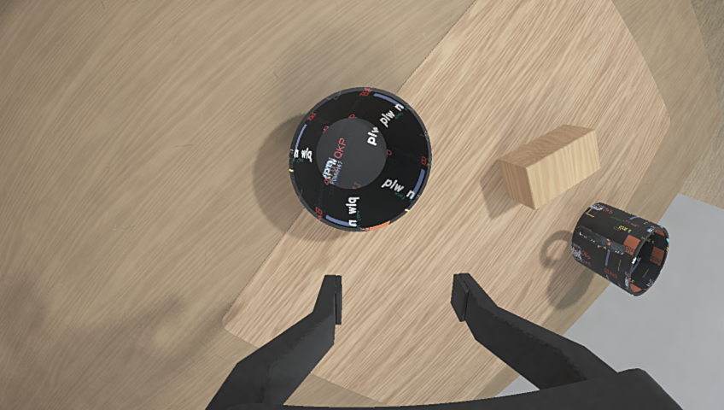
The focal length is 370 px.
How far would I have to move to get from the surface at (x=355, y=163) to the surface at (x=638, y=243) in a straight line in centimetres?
~29 cm.

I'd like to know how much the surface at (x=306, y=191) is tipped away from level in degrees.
~63°.

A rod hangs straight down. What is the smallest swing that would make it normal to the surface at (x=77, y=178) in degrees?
~0°.

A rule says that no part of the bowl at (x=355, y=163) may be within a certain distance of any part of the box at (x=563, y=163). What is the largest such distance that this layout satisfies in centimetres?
~9 cm.

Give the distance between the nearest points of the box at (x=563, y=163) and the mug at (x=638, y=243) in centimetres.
~6 cm.

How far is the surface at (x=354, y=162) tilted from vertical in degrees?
~90°.

